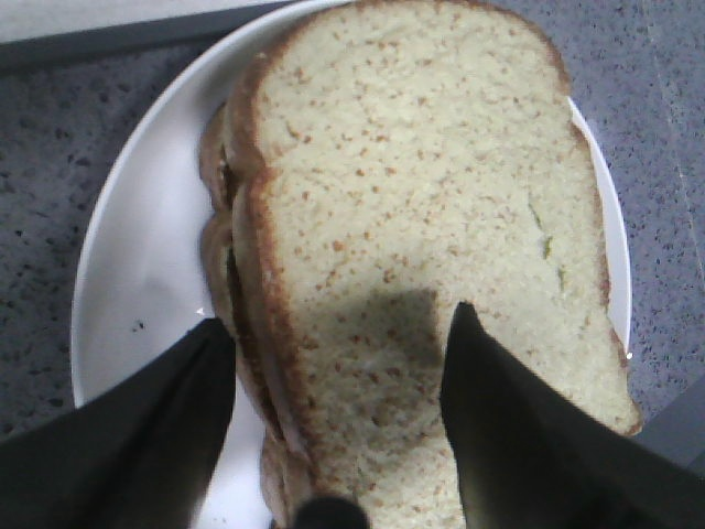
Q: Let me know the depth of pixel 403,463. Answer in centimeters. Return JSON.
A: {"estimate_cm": 13.3}
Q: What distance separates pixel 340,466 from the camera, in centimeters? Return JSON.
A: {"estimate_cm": 12.5}
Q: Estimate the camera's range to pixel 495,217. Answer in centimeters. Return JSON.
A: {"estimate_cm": 14.5}
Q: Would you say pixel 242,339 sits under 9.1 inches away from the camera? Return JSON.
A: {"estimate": true}
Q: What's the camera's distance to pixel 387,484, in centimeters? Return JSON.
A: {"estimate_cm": 13.1}
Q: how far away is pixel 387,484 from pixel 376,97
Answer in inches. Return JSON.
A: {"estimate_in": 3.7}
